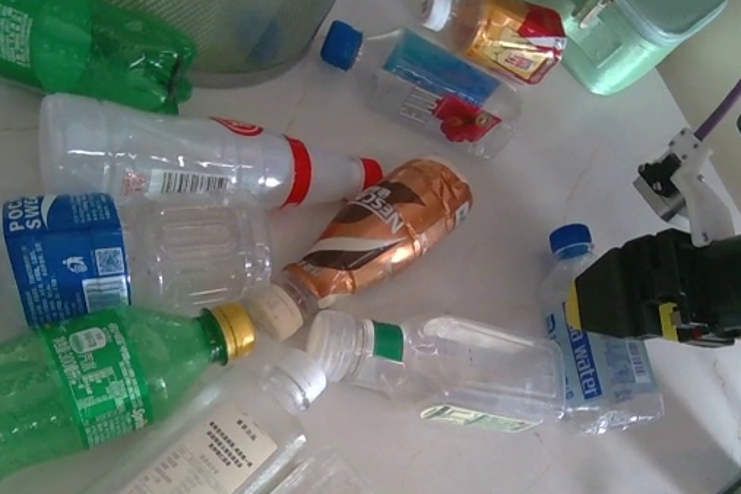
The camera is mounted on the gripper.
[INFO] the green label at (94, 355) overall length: 0.05 meters.
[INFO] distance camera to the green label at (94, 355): 0.25 meters.
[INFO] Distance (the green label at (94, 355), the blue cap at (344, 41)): 0.29 meters.
